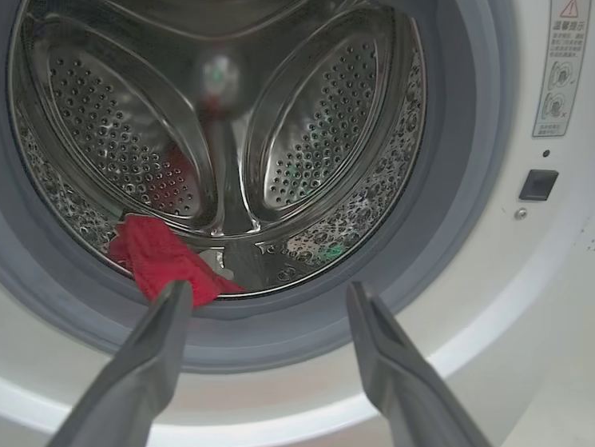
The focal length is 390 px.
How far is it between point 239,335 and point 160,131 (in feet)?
1.165

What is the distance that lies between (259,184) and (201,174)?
8.8 cm

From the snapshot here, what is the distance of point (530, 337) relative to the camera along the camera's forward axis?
1.006ft

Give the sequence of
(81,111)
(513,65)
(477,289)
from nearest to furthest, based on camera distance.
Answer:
(513,65) < (477,289) < (81,111)

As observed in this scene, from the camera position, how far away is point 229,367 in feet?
0.935

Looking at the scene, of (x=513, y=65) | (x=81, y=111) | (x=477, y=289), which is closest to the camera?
(x=513, y=65)

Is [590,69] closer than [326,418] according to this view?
Yes

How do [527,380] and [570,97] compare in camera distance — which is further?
[527,380]

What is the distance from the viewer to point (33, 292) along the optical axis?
0.221m

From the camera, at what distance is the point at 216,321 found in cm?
30.6

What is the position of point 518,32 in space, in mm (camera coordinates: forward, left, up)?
(203, -114, 98)

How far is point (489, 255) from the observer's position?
27.8 cm

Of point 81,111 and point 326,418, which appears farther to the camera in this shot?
point 81,111

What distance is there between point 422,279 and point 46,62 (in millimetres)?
478

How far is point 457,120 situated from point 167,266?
0.236m

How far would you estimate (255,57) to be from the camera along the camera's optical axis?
0.501 m

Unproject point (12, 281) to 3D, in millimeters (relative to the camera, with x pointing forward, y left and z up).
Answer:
(213, 165, -34)

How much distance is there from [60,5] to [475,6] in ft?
1.491

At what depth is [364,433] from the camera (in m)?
0.331

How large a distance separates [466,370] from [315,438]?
0.136 metres

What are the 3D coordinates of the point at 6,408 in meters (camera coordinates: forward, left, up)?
(0.245, 0.197, -0.126)

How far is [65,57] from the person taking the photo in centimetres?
45.1

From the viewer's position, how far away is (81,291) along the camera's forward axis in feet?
0.805
